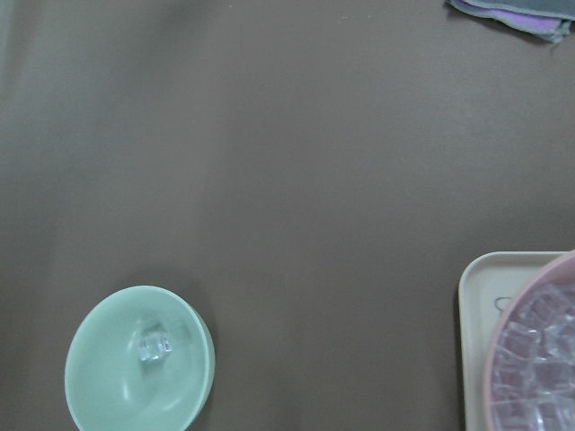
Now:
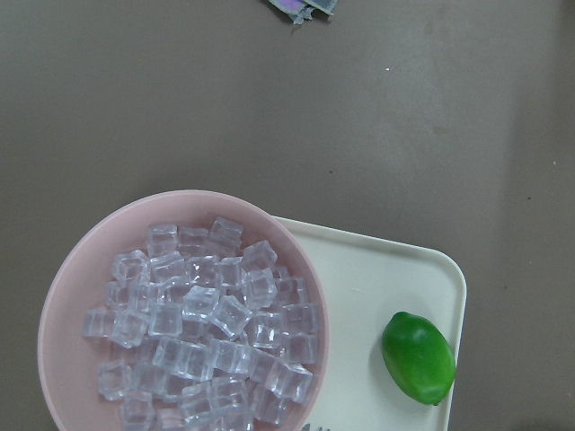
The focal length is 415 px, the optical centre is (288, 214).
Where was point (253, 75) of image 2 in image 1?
[526, 106]
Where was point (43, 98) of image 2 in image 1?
[302, 182]
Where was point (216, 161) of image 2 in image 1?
[521, 205]
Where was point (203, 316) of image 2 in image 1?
out of view
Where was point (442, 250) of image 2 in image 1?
out of view
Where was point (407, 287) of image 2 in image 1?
out of view
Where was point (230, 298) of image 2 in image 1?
out of view
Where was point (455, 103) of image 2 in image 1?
out of view
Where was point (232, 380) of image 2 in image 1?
out of view
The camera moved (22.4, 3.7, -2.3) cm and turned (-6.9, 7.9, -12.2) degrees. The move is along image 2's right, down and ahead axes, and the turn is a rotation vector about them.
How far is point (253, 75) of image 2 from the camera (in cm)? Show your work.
In image 1: (526, 106)
Lens distortion: small
Without the rotation = (526, 106) rotated by (6.9, -7.9, 12.2) degrees = (483, 106)
Parallax in x = 483 - 253 = 230 px
Pixels from centre = 483 - 288 = 195 px
Depth = (focal length · move right - pixels from centre · move ahead) / parallax = (415 · 22.4 - 195 · (-2.3)) / 230 = (9296 - (-448.5)) / 230 = 9744.5 / 230 = 42.4 cm
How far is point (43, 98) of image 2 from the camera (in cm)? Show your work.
In image 1: (302, 182)
Lens distortion: small
Without the rotation = (302, 182) rotated by (6.9, -7.9, 12.2) degrees = (257, 129)
Parallax in x = 257 - 43 = 214 px
Pixels from centre = 257 - 288 = -31 px
Depth = (focal length · move right - pixels from centre · move ahead) / parallax = (415 · 22.4 - (-31) · (-2.3)) / 214 = (9296 - 71.3) / 214 = 9224.7 / 214 = 43.1 cm
